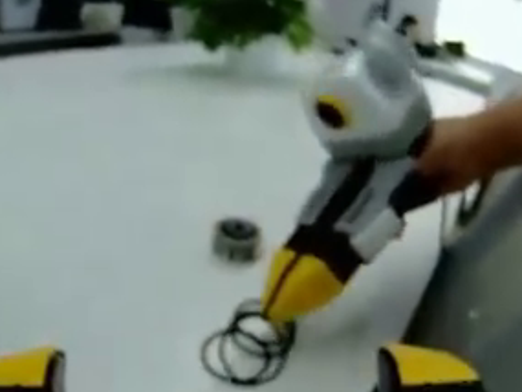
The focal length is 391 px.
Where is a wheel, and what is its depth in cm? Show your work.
Position in the image: (237, 241)
Endpoints: (212, 237), (261, 244)
Size in the image = sqrt((261 - 212)^2 + (244 - 237)^2) = 49 px
Real size ≈ 4.1 cm
Distance = focal length * real size / size in the image = 391 * 4.1 / 49 = 32.7 cm
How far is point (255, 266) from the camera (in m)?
0.321
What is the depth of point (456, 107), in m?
1.146
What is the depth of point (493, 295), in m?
0.250
